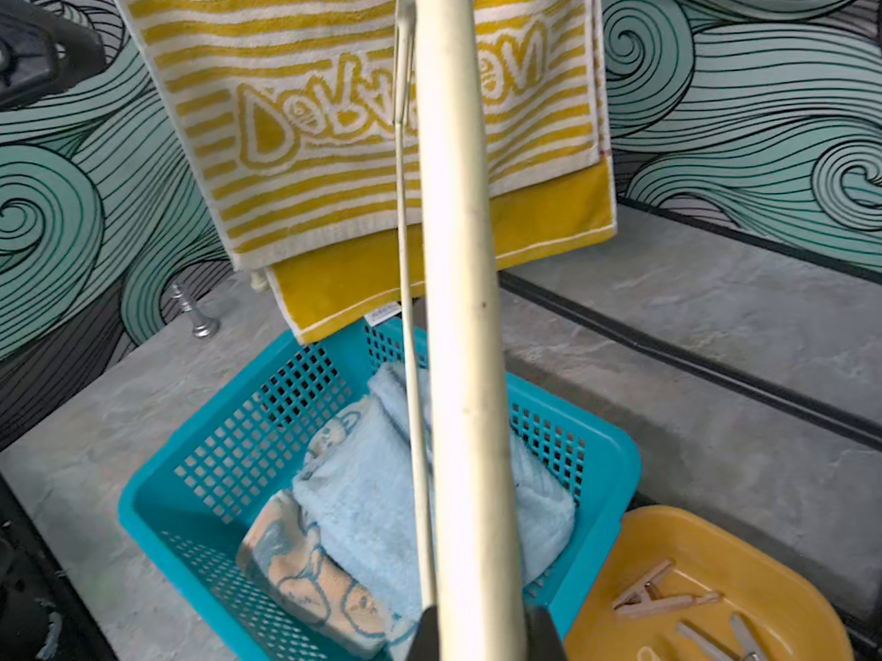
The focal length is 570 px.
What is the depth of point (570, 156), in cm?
51.6
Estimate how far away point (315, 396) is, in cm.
58.9
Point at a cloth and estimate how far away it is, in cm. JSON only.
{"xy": [317, 591], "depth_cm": 43.0}
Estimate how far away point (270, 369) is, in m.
0.540
